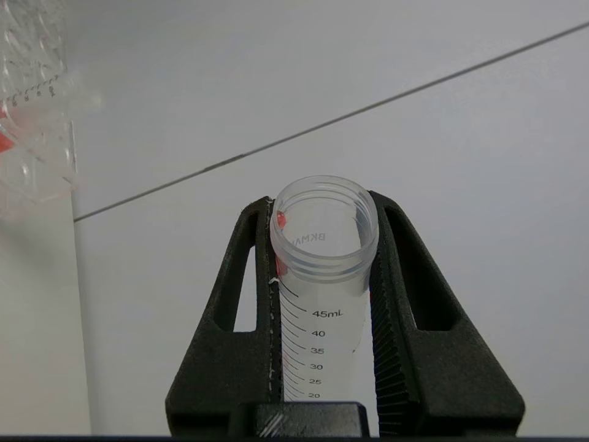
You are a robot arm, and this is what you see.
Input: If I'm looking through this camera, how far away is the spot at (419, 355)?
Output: ~0.101 metres
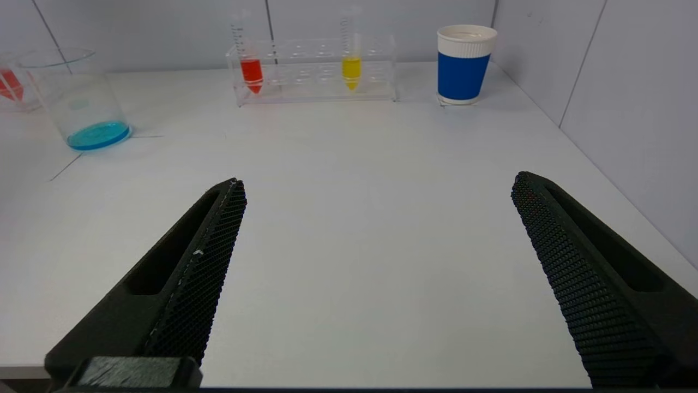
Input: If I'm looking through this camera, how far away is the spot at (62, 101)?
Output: ~0.403 metres
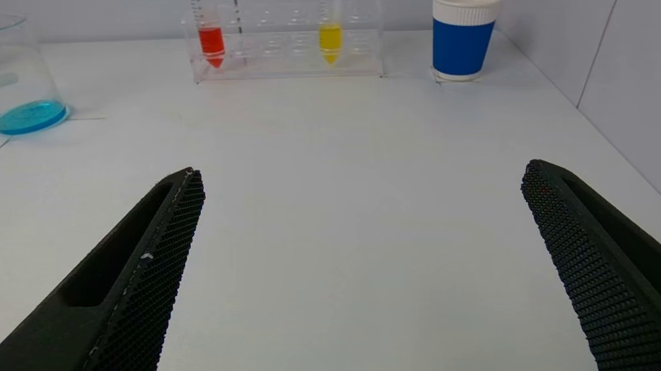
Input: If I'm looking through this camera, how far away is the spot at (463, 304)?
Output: ~0.257 metres
